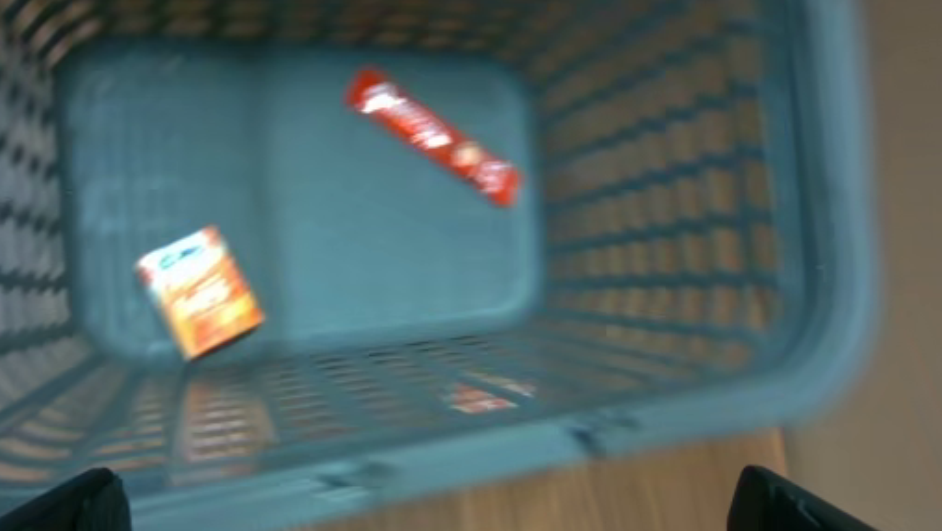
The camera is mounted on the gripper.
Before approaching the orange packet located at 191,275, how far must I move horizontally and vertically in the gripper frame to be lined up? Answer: left 156mm, down 95mm
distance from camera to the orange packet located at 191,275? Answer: approx. 395mm
